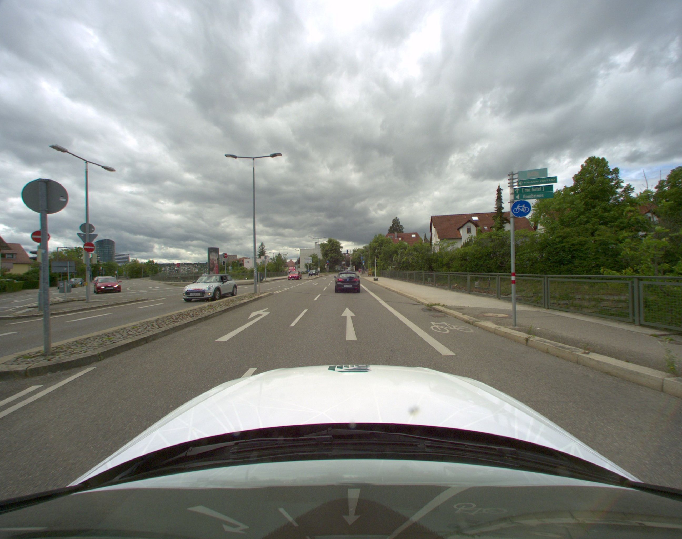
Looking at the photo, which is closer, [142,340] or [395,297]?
[142,340]

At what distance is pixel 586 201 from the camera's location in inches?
1132

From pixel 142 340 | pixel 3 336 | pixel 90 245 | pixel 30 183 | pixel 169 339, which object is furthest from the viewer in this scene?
pixel 90 245

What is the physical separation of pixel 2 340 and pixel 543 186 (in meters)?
13.6

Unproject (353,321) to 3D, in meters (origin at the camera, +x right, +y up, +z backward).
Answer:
(0.22, -1.54, -7.48)

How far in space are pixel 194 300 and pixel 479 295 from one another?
14.7 metres

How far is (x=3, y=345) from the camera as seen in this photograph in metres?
5.71

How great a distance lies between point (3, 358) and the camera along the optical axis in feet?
15.8

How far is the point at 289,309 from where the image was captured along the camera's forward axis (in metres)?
9.80

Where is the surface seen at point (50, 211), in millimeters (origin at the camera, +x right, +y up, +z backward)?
(-5090, 958, -4403)

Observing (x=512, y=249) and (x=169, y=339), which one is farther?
(x=512, y=249)

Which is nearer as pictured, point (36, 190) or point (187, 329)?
point (36, 190)

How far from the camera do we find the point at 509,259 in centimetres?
3130

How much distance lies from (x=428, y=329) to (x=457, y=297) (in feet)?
19.7

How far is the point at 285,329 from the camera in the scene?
653 cm

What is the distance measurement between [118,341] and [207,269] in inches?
1303

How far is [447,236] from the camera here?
44.8 meters

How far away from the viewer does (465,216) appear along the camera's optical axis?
1927 inches

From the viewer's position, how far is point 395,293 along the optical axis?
52.7ft

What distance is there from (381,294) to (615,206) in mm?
29895

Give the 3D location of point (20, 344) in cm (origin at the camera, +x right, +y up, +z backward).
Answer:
(-736, -171, -576)

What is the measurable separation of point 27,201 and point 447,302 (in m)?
11.9

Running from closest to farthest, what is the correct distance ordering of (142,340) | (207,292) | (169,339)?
(142,340) < (169,339) < (207,292)
